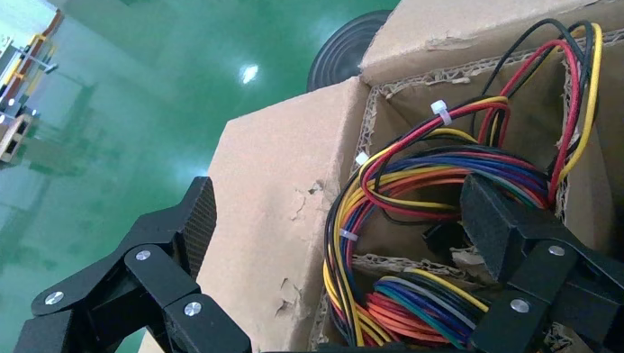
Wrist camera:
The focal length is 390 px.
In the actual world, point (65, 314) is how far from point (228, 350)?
Roughly 1.6 inches in a straight line.

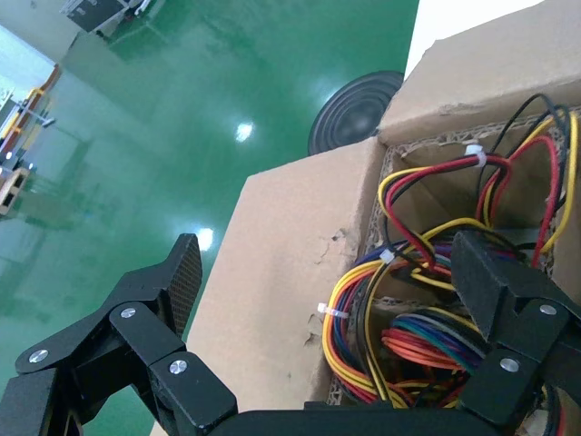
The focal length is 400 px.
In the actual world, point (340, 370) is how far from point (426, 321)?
Roughly 1.8 inches in a straight line.

